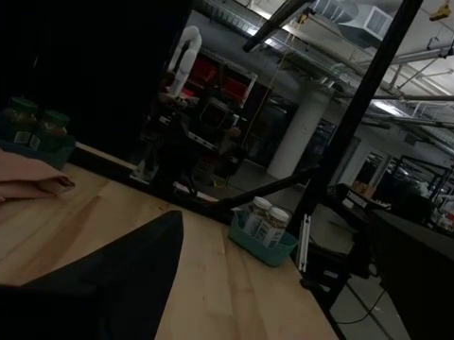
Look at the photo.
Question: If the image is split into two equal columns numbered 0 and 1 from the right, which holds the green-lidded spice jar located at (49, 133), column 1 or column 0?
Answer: column 1

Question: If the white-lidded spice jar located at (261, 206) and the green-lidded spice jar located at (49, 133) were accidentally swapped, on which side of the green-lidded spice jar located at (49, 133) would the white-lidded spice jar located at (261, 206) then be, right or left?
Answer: left

